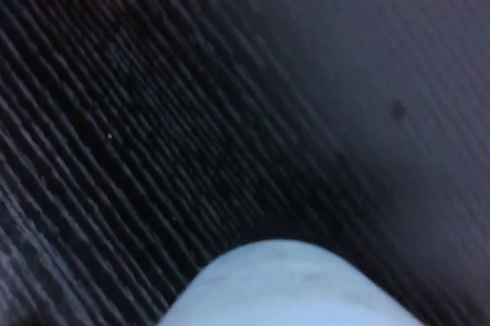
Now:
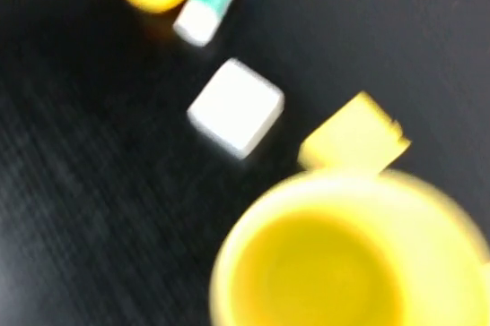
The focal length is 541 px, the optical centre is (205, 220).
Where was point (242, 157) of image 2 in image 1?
out of view
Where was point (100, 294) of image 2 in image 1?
out of view
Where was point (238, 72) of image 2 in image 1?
out of view
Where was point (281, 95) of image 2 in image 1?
out of view
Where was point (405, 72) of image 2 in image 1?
[54, 252]
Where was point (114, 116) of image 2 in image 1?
out of view
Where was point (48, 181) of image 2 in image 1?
out of view
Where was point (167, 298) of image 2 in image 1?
out of view
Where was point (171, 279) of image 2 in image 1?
out of view
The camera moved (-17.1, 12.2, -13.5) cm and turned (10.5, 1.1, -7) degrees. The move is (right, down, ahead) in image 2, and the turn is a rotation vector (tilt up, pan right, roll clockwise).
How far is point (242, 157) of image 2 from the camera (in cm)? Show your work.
In image 1: out of view, so can't triangulate
Depth by eye ≈ 30.5 cm
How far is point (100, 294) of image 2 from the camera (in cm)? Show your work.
In image 1: out of view, so can't triangulate
Depth by eye ≈ 30.0 cm
